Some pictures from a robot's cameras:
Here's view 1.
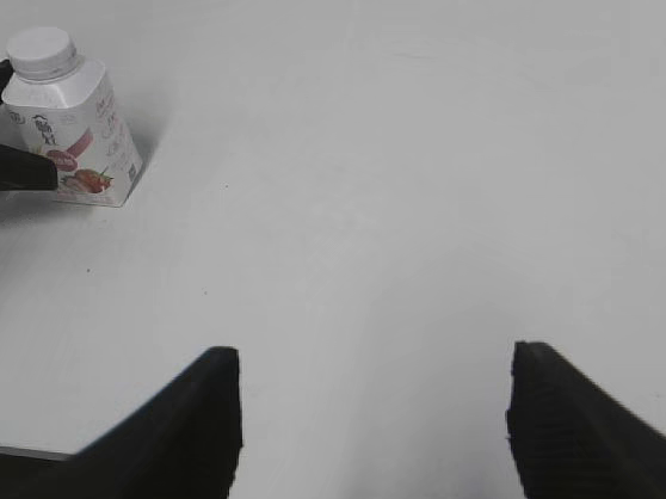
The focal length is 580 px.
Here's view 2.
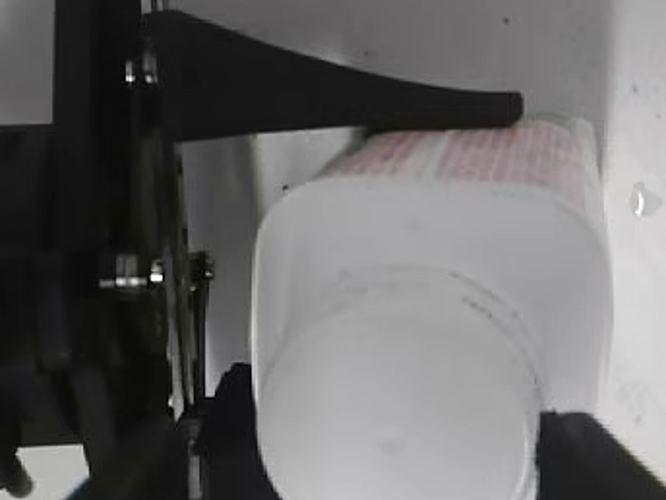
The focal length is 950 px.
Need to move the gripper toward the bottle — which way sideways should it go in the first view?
Left
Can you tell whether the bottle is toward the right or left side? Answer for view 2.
Right
